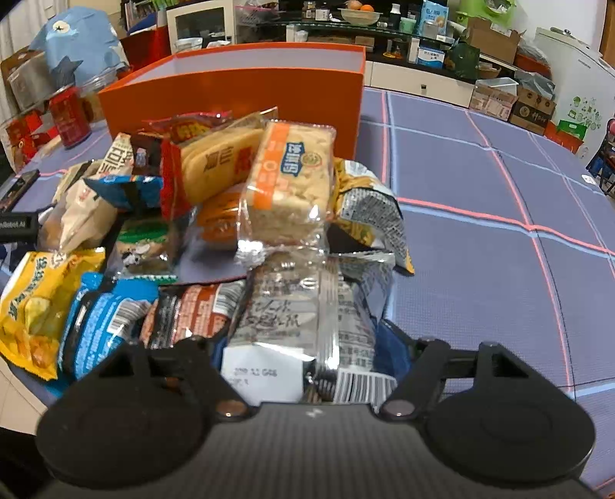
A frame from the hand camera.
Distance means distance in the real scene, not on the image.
The point at [291, 242] and the point at [231, 310] are 48 millimeters apart.
The point at [425, 311] and the point at [555, 228] sit about 216 millimeters from each other.
Seen from the camera, the point at [161, 197] lies at a depth of 139 millimeters.
From the viewpoint of this photo, the point at [364, 164] is 278 millimeters away.
The estimated depth of the point at [555, 228] from the camera is 236 millimeters.
The z-distance from the camera to the point at [291, 242] is 141 millimeters.
Of the point at [368, 381] and the point at [425, 311], the lower depth value goes to the point at [368, 381].
The point at [231, 310] is at a depth of 145 millimeters.
